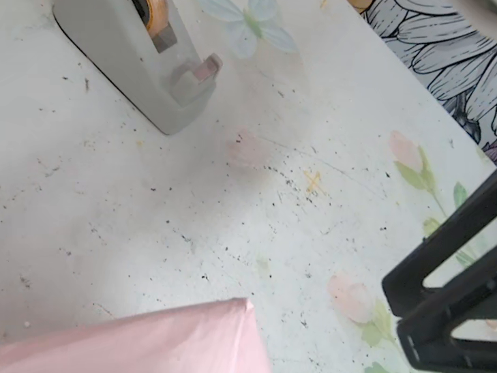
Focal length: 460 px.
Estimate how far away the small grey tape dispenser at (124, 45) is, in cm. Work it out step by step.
Real span ~ 6.4 cm
Opposite edges: (100, 69), (171, 1)
Apparent span = sqrt((171 - 100)**2 + (69 - 1)**2) = 98 px
Distance = focal length * real span / apparent span = 460 * 6.4 / 98 = 30.0 cm
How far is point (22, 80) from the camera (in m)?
0.287
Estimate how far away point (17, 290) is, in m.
0.236
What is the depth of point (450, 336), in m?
0.145
